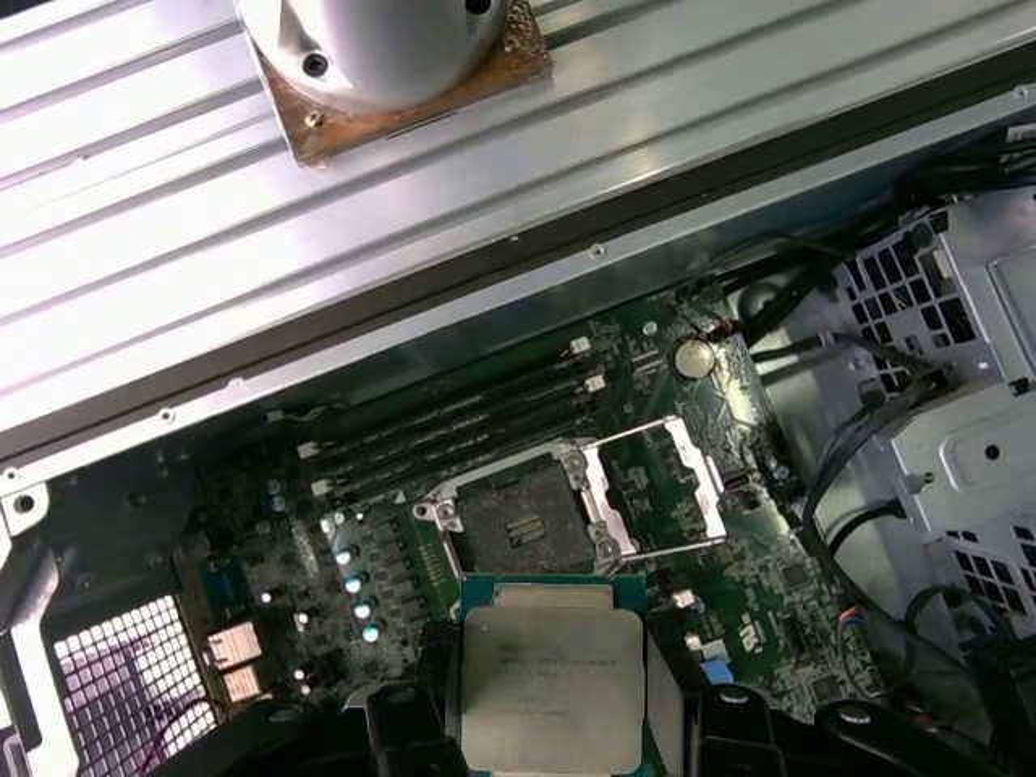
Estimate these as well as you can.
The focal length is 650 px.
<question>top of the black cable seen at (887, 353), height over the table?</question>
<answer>5.8 cm</answer>
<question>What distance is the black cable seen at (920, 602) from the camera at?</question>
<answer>31.2 cm</answer>
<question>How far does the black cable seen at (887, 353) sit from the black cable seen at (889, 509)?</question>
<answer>8.2 cm</answer>
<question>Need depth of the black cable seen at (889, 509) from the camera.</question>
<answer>33.5 cm</answer>
